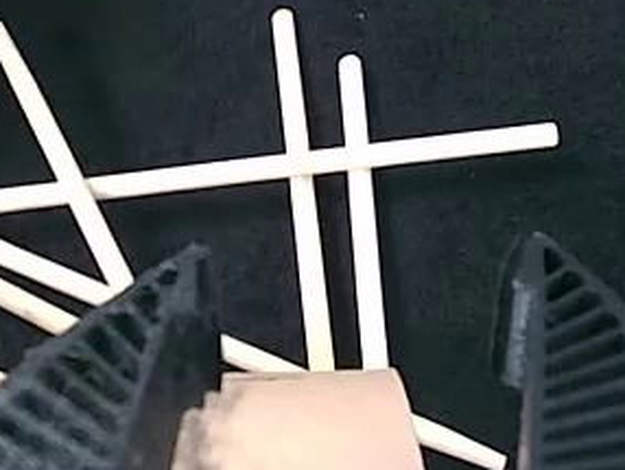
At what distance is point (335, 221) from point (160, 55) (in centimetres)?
6.7

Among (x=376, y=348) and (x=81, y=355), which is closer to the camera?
(x=81, y=355)

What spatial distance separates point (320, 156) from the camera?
0.241m

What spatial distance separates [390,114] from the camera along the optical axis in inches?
9.60

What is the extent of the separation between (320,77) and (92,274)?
75mm

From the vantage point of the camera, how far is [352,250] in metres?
0.235

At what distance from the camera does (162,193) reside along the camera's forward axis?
0.247 metres

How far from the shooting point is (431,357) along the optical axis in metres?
0.226

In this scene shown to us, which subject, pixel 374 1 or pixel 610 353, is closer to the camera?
pixel 610 353

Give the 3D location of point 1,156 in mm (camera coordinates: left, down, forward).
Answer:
(81, -20, 256)

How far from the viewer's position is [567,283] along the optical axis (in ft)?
0.419

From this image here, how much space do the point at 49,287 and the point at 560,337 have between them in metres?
0.158

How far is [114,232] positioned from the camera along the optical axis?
0.805 feet

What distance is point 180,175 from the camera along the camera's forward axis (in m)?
0.246

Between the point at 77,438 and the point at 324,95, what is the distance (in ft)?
0.516

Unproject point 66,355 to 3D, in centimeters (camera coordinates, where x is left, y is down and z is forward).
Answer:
(2.8, 1.4, 11.4)

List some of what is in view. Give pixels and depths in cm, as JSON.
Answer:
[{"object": "wooden chopsticks", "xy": [169, 182], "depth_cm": 24.6}]
